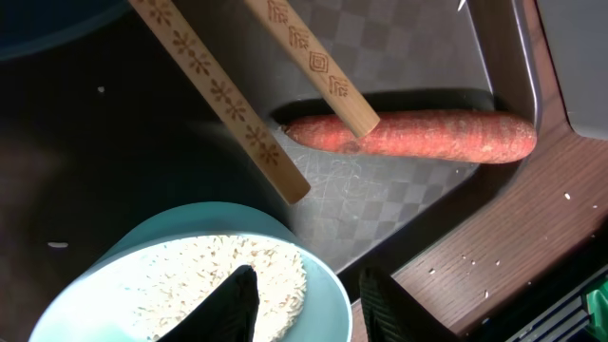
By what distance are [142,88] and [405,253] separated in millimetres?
158

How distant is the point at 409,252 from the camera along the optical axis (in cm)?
17.9

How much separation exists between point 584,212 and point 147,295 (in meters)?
0.304

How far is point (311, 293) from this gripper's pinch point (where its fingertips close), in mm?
72

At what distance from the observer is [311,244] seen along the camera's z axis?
172 millimetres

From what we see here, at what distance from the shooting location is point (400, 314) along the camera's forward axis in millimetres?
63

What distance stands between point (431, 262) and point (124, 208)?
186 millimetres

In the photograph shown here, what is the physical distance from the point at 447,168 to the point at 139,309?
18.0 cm

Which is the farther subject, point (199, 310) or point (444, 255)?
point (444, 255)

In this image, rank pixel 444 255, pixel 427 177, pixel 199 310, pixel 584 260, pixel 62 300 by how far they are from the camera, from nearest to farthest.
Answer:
pixel 199 310, pixel 62 300, pixel 427 177, pixel 444 255, pixel 584 260

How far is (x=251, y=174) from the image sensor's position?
0.483 feet

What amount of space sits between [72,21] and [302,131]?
3.29 inches

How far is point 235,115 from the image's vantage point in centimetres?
7.1

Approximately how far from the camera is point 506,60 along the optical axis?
15.1 centimetres

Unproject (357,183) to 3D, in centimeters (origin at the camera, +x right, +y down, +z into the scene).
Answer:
(2.7, 0.6, 16.6)

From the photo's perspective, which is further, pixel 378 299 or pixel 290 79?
pixel 290 79

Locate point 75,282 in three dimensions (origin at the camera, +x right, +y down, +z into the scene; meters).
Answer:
(-0.070, 0.034, 0.093)

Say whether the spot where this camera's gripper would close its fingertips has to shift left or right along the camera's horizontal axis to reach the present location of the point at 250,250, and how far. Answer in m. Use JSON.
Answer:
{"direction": "left", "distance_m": 0.026}

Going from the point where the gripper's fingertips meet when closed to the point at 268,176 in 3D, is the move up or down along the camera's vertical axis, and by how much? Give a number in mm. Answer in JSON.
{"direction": "up", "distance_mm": 33}

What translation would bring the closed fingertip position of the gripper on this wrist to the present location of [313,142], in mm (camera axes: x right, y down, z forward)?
(4, -46, 40)

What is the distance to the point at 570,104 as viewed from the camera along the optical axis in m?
0.182

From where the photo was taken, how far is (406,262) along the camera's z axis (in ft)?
0.581

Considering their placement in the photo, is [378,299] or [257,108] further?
[257,108]

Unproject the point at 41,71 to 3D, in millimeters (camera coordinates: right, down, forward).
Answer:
(-96, -36, 111)

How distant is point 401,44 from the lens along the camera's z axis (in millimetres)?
144

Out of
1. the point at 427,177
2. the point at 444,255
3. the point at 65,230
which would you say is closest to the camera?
the point at 65,230

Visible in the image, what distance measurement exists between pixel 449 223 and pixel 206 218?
0.448 feet
